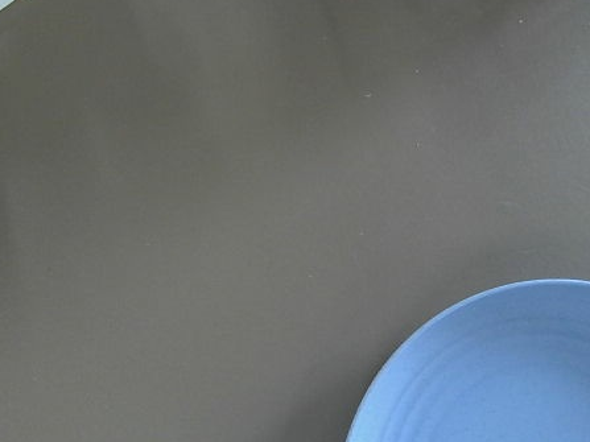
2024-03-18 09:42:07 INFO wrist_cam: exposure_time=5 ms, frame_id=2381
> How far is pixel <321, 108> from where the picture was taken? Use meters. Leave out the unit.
0.347
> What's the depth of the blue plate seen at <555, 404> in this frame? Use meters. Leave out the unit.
0.321
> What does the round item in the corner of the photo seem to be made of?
It looks like it's made of plastic.
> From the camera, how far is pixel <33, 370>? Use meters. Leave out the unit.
0.338
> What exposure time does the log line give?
The log line gives an exposure time of 5 ms.
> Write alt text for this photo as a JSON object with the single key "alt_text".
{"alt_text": "Part of a round blue dish on a plain dark grey-brown surface"}
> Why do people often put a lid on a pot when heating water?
A lid traps heat and steam, so the water boils sooner.
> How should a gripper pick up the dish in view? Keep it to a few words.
Grip it gently by the rim.
